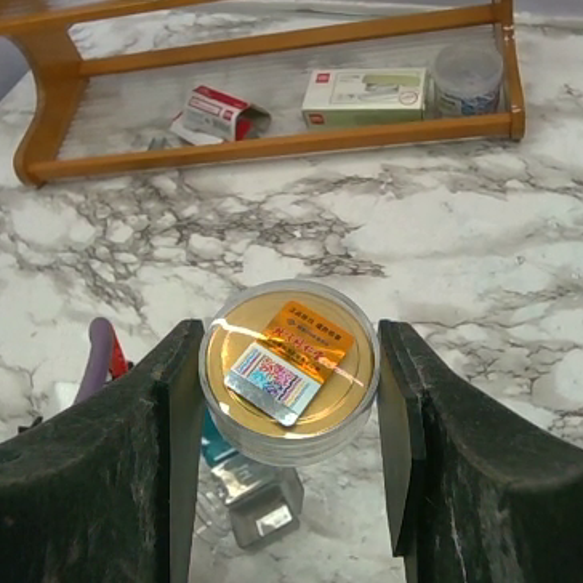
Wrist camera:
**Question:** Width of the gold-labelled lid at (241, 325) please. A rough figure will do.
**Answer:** 4 cm

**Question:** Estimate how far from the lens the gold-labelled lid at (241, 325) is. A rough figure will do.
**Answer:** 14 cm

